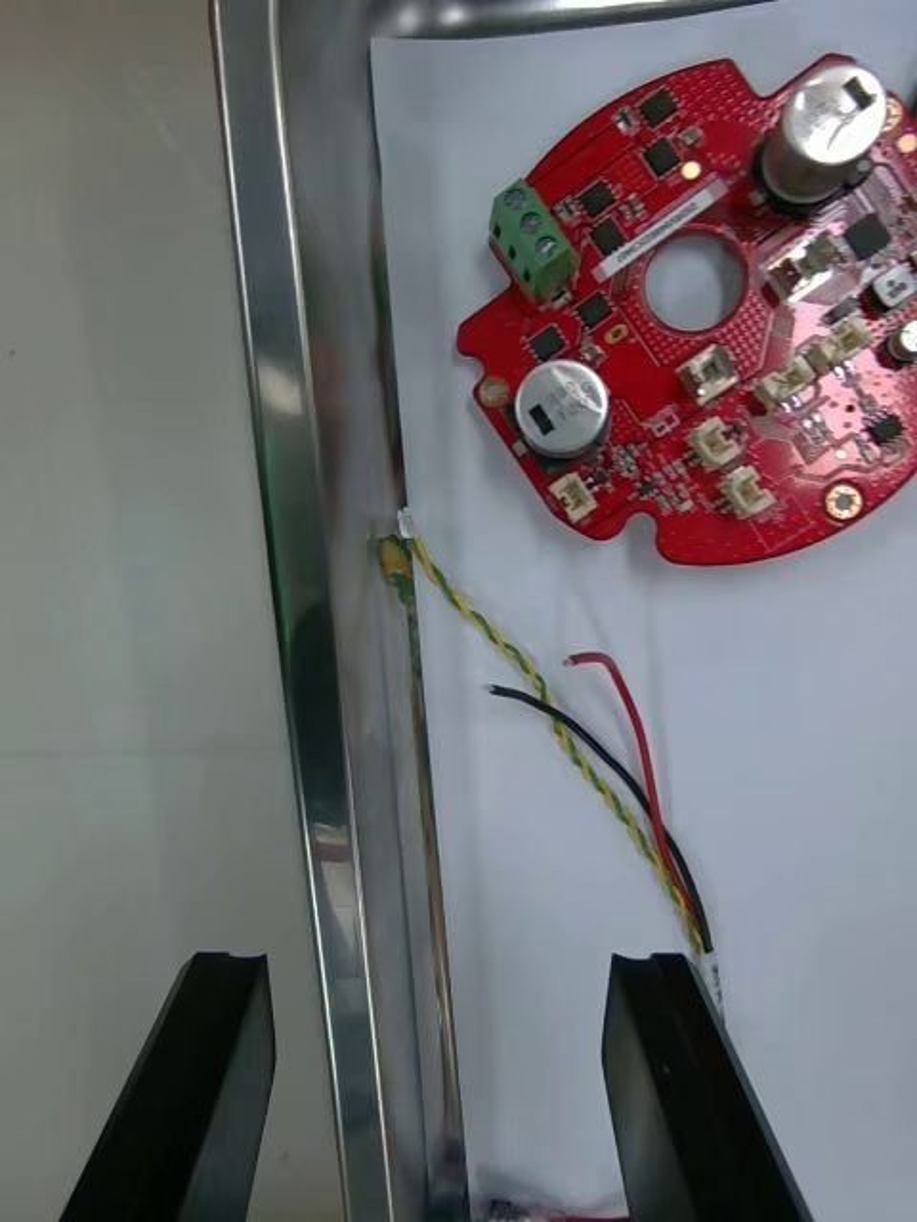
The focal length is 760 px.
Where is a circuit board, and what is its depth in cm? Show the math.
Location: (812, 396)
Opposite edges: (686, 69), (686, 562)
Size in pixels = 562 - 69 = 493 px
Physical size ≈ 9.0 cm
Distance = focal length · physical size / size in pixels = 760 · 9.0 / 493 = 13.9 cm
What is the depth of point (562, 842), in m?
0.17
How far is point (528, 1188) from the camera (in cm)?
19.7
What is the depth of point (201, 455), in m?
0.16
